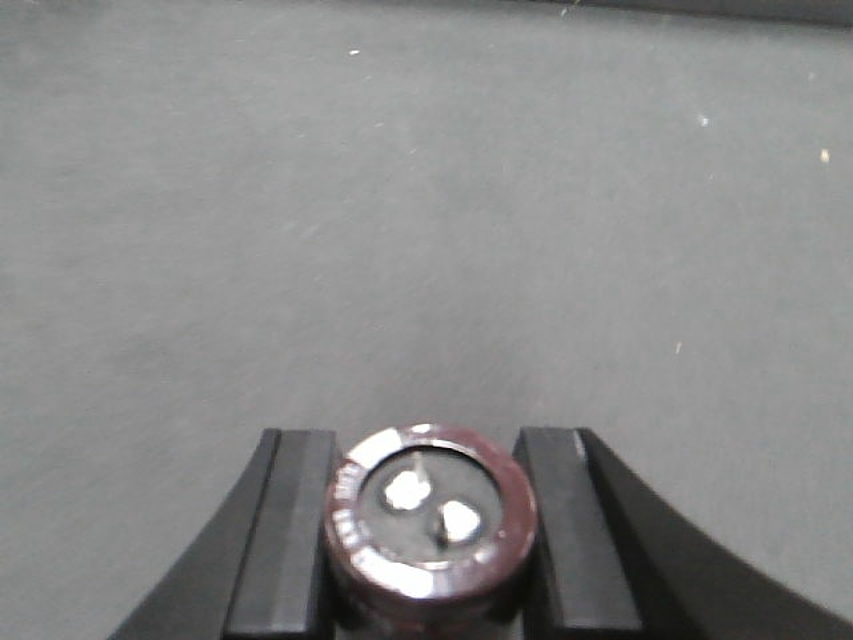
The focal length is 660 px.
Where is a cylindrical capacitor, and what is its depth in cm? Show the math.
Location: (431, 523)
Opposite edges: (325, 531), (535, 531)
Apparent size = 535 - 325 = 210 px
Actual size ≈ 2.8 cm
Distance = focal length * actual size / apparent size = 660 * 2.8 / 210 = 8.8 cm
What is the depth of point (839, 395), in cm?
41.2
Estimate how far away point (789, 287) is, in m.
0.469
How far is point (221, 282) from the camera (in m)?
0.432
